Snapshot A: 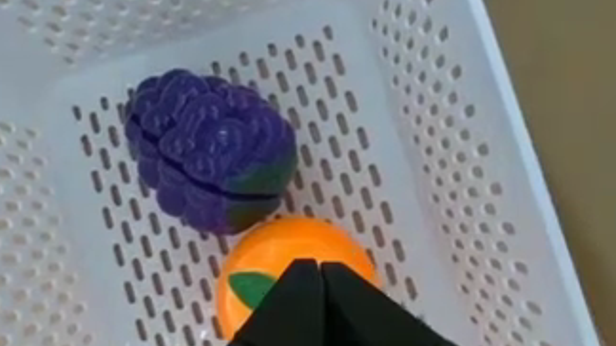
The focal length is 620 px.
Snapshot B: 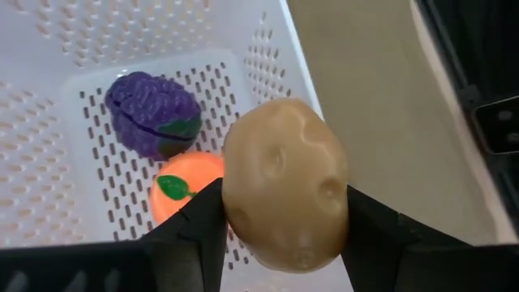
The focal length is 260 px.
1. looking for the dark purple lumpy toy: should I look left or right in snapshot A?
left
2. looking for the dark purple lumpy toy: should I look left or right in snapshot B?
left
